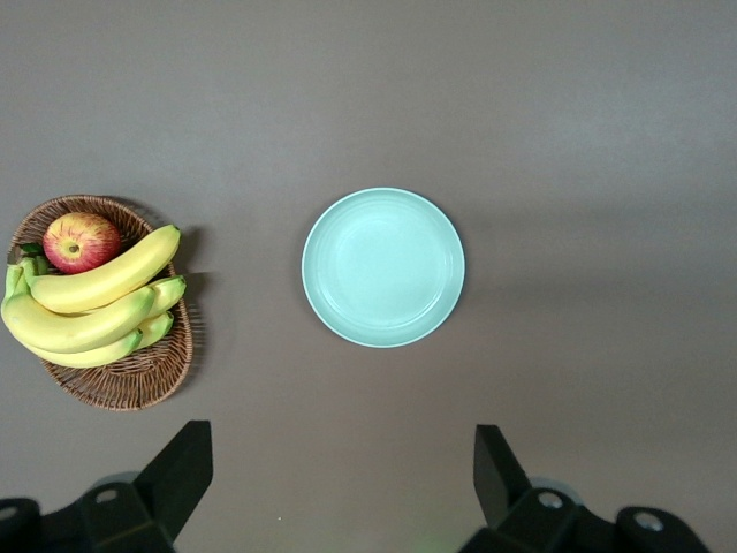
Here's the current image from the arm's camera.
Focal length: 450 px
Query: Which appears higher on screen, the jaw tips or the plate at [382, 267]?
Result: the plate at [382, 267]
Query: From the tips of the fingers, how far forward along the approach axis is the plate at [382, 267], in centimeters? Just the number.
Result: 40.6
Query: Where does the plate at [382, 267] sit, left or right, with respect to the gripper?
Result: right
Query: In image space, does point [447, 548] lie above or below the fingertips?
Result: below
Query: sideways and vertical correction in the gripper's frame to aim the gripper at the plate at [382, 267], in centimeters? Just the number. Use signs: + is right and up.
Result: 2.3, 4.4
